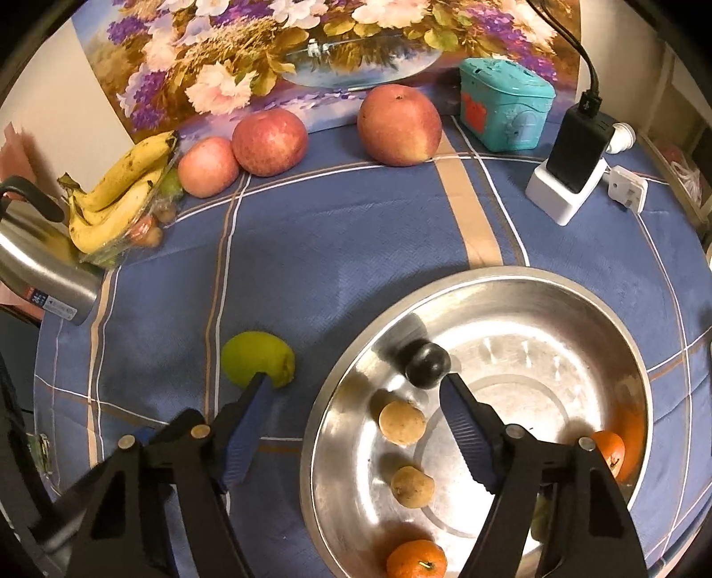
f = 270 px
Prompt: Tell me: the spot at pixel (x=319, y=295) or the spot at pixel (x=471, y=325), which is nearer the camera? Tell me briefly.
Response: The spot at pixel (x=471, y=325), it seems.

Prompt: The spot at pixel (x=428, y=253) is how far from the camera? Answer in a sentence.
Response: It's 18.2 centimeters away.

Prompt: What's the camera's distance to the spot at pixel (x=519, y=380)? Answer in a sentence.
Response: I'd estimate 14.6 centimeters.

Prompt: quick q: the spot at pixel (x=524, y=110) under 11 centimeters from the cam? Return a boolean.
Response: False

